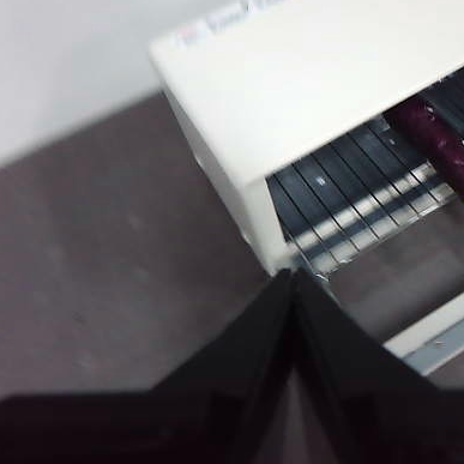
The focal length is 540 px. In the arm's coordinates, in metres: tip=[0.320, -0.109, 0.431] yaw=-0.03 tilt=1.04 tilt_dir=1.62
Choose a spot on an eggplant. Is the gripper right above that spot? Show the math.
Eggplant: at (415, 121)
Going straight down, the gripper lands: below the picture
Offset right in the picture ≈ 0.082 m
Offset up in the picture ≈ 0.321 m
Picture right, in the arm's axes = (cos(yaw), sin(yaw)) = (cos(-0.03), sin(-0.03)) = (1.000, -0.030)
Picture up, in the arm's axes = (-sin(yaw), cos(yaw)) = (0.030, 1.000)
Move = offset right × picture right + offset up × picture up = 0.082 × (1.000, -0.030) + 0.321 × (0.030, 1.000) = (0.092, 0.319) m
New position = tip + move = (0.320, -0.109) + (0.092, 0.319) = (0.412, 0.210) m
Length of the move = √(0.092² + 0.319²) = 0.332 m
Lined up (within 0.02 m)? 0.332 ≥ 0.02, so no
